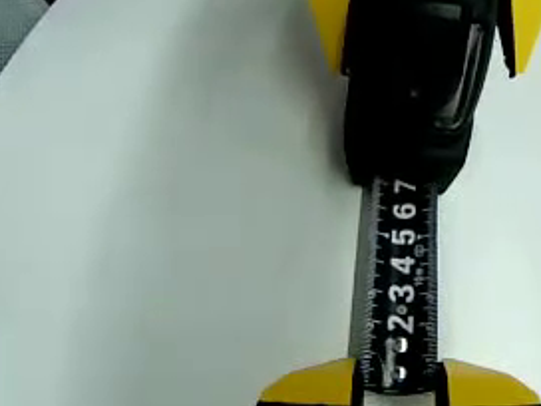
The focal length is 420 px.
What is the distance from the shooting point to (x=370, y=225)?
14.1cm

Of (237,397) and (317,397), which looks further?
(237,397)

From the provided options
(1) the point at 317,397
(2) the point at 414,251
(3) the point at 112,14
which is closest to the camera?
(1) the point at 317,397

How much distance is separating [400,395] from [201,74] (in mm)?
170

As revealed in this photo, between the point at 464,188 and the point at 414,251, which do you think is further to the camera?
the point at 464,188

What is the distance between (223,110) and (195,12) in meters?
0.09

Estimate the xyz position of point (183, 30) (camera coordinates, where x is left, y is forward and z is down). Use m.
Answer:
(0.056, 0.229, -0.096)

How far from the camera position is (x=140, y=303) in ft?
0.51

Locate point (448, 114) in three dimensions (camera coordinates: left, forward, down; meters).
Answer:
(-0.053, 0.117, -0.027)

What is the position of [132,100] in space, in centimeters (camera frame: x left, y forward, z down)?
(7.4, 20.7, -5.0)

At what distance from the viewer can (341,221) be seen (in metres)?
0.16

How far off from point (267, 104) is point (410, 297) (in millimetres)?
109

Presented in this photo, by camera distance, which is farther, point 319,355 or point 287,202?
point 287,202

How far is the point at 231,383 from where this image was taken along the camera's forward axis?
135 millimetres

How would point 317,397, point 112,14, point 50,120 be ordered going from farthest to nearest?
1. point 112,14
2. point 50,120
3. point 317,397

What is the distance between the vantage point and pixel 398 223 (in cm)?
13.7

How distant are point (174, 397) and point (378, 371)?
0.238 ft

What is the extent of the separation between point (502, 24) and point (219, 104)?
0.13m

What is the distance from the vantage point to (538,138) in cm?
15.8

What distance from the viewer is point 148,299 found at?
0.15 meters

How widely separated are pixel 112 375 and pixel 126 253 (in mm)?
48

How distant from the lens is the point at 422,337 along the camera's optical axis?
0.12 meters

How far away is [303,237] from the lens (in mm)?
156
